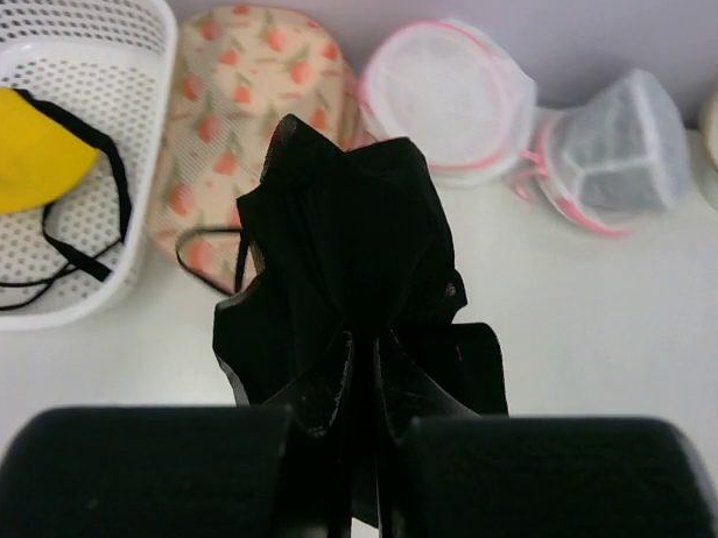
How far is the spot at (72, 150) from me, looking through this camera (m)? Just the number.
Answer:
0.461
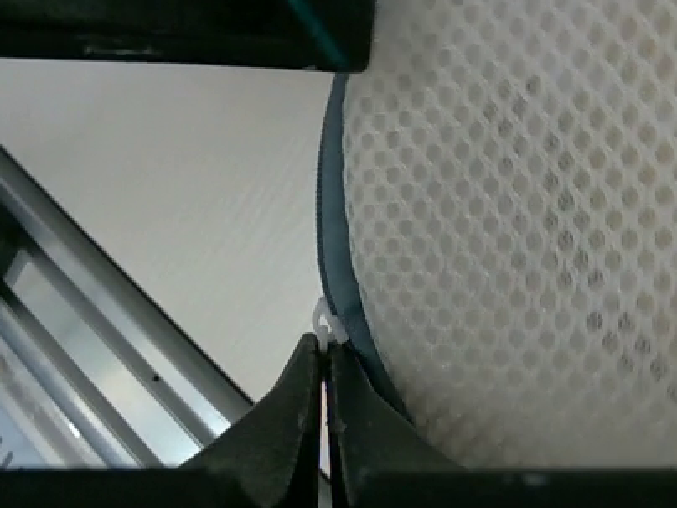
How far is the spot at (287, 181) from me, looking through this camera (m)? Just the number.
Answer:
0.272
